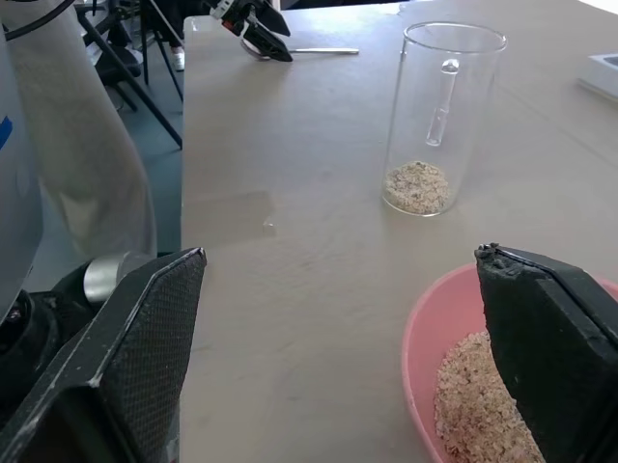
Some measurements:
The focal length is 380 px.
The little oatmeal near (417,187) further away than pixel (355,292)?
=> yes
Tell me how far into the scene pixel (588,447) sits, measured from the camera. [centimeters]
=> About 6 cm.
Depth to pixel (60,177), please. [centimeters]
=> It's roughly 78 cm from the lens.
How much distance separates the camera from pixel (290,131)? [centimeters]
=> The camera is 41 cm from pixel (290,131).
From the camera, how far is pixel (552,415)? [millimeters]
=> I'd say 69 mm.
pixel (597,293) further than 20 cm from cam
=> no
